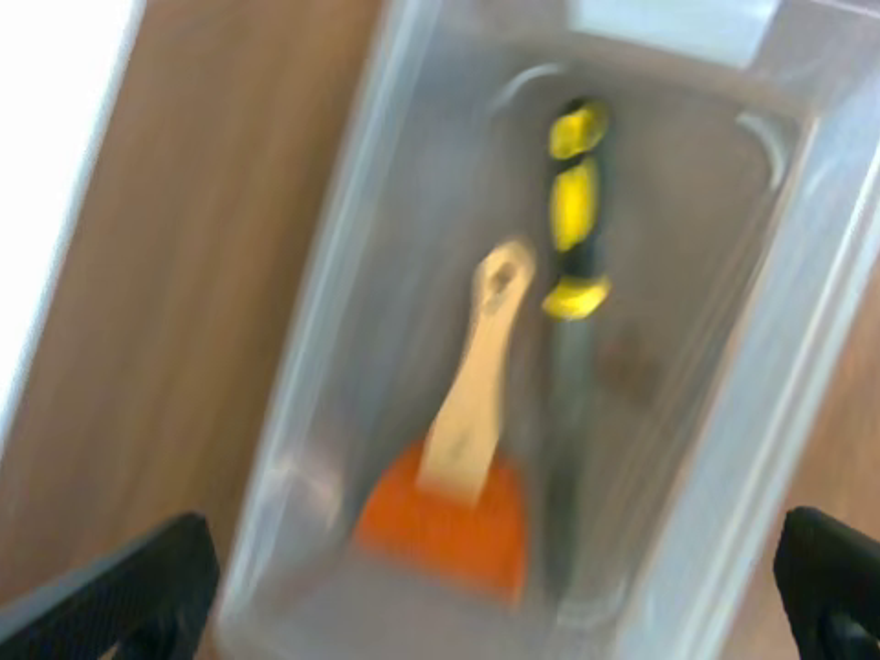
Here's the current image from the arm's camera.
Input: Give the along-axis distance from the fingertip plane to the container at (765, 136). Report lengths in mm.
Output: 238
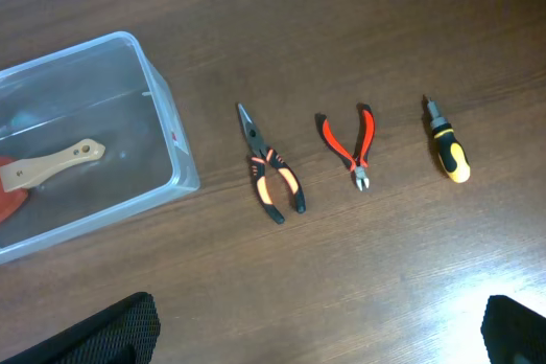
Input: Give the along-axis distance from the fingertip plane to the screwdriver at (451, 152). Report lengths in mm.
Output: 334
